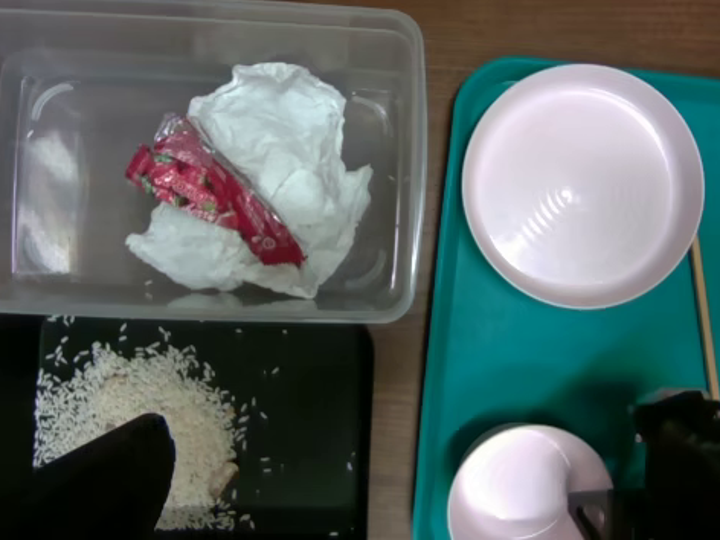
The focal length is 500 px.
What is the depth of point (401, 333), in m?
0.390
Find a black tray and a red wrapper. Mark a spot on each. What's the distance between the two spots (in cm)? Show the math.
Black tray: pixel (304, 502), depth ≈ 38.2 cm
Red wrapper: pixel (182, 173), depth ≈ 34.7 cm
Offset across the image ≈ 26.0 cm
Depth offset = 38.2 − 34.7 = 3.5 cm
Total distance = √(offset across the image² + depth offset²) = √(26.0² + 3.5²) = 26.2 cm
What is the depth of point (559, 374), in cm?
39.3
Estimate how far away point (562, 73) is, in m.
0.377
